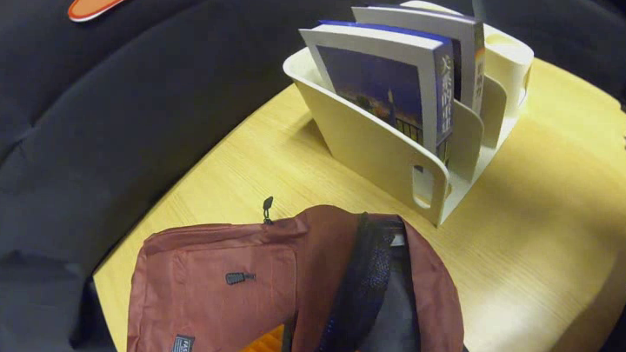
### Find out if the spot at pixel (294,254) is farther than 6 inches from the camera
Yes.

### Estimate how far from the lens the spot at pixel (229,215) is.
17.3 inches.

### Checking: how far is the spot at pixel (73,220) from the spot at pixel (294,254)?
16.1 inches.

### For this image, determine the depth of the spot at pixel (503,299).
9.7 inches.

### The spot at pixel (146,154) is how far from the camera?
16.7 inches.

### Which is nearest the camera out of the spot at pixel (266,74) and the spot at pixel (442,120)?
The spot at pixel (442,120).

